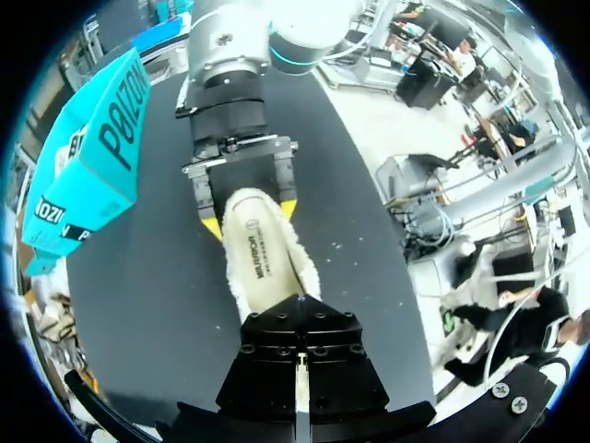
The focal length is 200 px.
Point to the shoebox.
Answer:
(101,156)

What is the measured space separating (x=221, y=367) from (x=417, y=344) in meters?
0.320

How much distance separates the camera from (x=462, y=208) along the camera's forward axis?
70.5 cm

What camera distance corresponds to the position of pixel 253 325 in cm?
7.7

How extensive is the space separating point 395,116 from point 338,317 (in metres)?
1.956

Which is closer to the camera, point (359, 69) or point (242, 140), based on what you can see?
point (242, 140)

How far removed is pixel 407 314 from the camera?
0.265m

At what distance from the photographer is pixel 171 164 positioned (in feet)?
0.853

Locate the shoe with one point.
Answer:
(266,263)

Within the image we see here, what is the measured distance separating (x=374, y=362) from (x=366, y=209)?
24.9cm

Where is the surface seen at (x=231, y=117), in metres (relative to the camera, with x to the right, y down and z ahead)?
(-0.059, -0.094, 0.142)

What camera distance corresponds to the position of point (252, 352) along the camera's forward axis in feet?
0.216

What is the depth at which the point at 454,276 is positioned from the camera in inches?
30.78

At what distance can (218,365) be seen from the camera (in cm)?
19.9

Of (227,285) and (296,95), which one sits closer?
(227,285)

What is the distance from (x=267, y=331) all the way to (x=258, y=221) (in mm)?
155

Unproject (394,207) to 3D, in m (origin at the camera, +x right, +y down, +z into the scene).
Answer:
(0.513, -0.105, 0.978)

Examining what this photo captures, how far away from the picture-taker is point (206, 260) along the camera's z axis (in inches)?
9.34

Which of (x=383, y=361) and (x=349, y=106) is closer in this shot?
(x=383, y=361)
